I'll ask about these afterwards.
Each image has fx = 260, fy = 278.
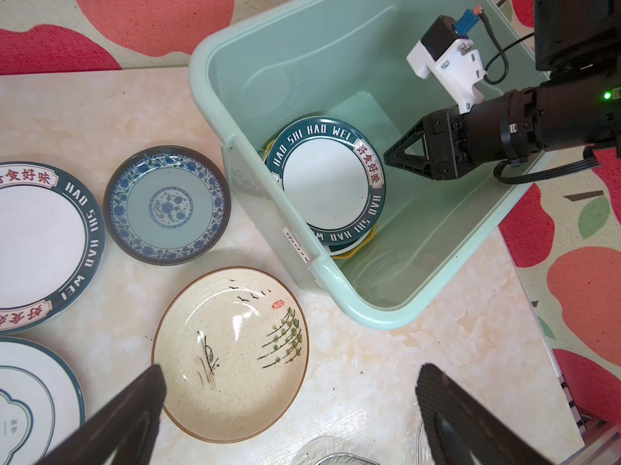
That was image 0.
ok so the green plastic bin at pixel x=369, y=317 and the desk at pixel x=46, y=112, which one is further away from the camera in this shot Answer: desk
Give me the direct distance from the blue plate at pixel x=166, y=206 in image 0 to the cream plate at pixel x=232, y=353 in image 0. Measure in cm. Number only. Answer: 19.9
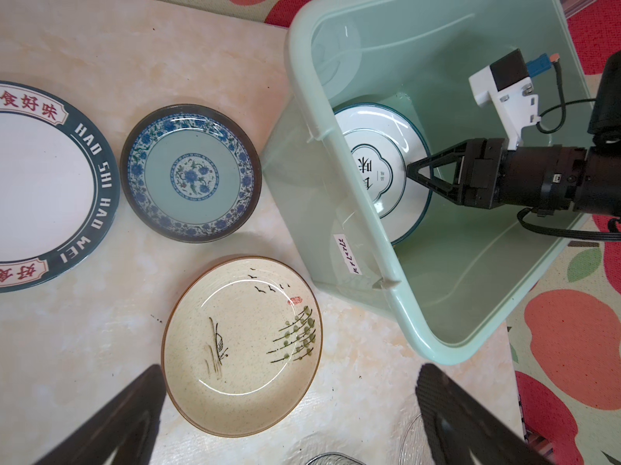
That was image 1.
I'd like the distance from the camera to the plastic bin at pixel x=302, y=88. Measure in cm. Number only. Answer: 15.8
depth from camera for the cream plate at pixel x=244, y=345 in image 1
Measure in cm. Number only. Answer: 30.7
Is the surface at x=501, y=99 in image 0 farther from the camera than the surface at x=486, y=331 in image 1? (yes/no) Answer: Yes
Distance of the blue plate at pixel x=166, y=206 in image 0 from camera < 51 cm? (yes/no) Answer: Yes
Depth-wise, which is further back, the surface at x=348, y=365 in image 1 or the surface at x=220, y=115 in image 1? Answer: surface at x=348, y=365 in image 1
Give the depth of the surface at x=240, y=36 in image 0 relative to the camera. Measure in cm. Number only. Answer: 20.3
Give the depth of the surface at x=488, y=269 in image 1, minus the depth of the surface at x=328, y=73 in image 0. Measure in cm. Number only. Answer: -8.0
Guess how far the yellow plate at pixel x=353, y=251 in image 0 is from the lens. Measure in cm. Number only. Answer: 37.5
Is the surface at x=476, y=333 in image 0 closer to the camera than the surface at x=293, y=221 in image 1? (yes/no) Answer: No
